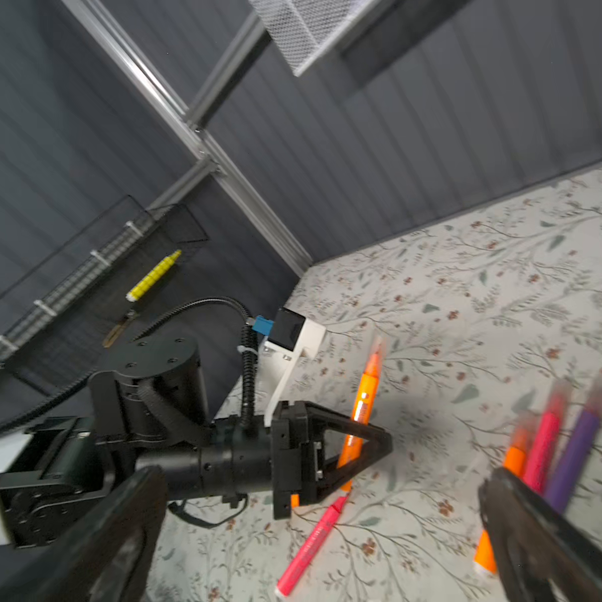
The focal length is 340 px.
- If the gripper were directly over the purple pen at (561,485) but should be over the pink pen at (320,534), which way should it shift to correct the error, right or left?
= left
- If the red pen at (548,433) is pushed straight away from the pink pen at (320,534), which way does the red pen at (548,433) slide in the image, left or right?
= right
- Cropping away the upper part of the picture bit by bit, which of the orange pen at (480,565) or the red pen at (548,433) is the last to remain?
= the orange pen
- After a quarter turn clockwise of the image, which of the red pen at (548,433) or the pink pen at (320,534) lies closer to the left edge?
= the pink pen
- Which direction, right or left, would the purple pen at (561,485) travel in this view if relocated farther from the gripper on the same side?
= right
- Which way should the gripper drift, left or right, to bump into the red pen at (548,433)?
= right
